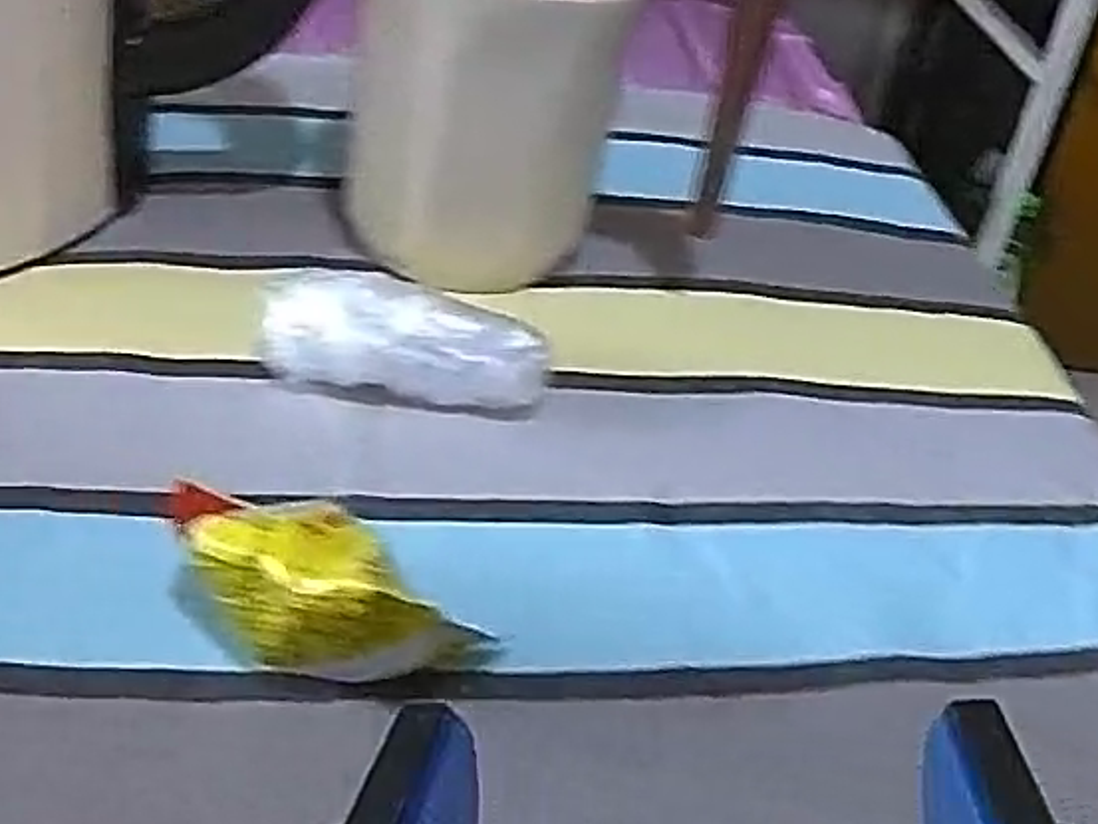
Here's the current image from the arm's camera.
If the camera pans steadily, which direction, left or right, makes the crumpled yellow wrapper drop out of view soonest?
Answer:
right
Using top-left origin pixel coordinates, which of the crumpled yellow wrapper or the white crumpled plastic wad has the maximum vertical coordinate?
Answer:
the crumpled yellow wrapper
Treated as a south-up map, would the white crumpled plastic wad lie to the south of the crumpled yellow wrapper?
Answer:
yes
